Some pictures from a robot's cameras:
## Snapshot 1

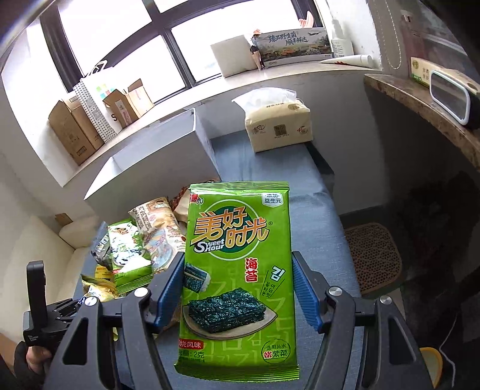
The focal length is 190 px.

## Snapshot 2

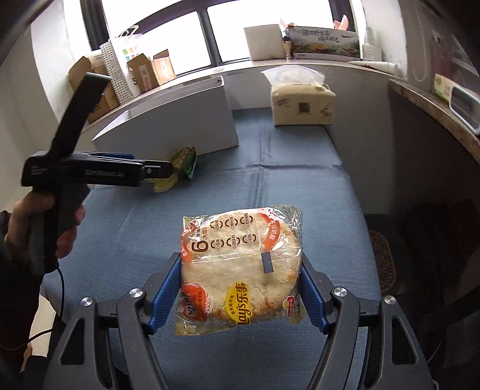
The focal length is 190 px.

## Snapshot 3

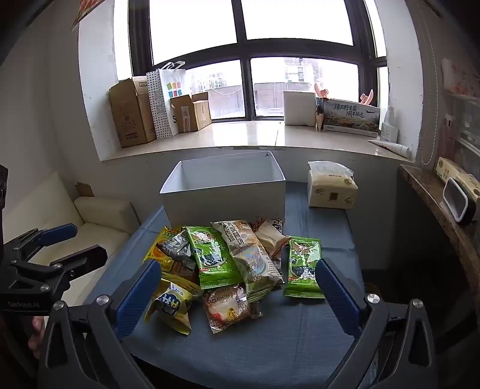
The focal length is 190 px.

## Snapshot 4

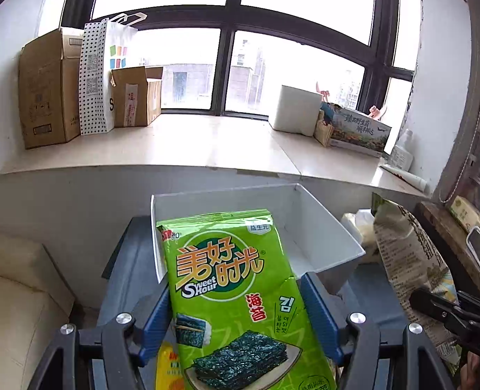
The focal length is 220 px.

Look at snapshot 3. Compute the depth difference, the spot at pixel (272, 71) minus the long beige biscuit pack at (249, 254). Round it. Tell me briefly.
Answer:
by 56 centimetres
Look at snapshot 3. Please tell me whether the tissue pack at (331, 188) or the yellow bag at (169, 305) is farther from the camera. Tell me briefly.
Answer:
The tissue pack, it's more distant.
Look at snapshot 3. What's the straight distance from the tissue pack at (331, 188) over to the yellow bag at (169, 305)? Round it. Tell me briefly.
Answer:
It comes to 46 centimetres.
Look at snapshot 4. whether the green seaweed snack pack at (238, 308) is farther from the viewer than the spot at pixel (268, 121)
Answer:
No
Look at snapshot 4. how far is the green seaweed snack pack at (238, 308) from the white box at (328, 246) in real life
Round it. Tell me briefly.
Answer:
31 centimetres or so.
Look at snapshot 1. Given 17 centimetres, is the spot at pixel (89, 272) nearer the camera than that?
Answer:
No
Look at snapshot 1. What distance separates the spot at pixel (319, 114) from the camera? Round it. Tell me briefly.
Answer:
That's 44 centimetres.
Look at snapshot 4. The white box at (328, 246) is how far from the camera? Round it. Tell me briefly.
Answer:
It's about 36 centimetres away.
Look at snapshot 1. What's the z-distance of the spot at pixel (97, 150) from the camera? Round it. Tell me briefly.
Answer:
That's 74 centimetres.
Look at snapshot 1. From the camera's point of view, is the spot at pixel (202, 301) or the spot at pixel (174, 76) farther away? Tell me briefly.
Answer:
The spot at pixel (174, 76) sits farther back.
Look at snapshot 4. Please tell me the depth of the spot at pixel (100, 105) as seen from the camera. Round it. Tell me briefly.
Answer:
Roughly 54 centimetres.
